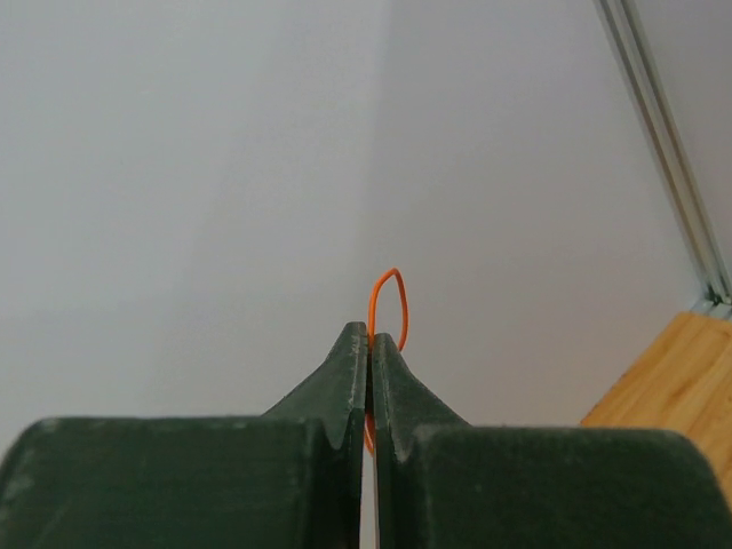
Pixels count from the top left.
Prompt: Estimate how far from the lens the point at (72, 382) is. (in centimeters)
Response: It's roughly 47.0 cm from the lens.

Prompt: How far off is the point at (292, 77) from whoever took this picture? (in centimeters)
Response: Around 50.4 cm.

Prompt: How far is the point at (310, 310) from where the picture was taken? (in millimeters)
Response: Somewhere near 554 mm.

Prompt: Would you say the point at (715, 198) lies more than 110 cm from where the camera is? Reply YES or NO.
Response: NO

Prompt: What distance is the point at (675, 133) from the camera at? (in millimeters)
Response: I'd say 692 mm.

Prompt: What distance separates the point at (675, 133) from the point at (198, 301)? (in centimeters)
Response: Approximately 67.8 cm.

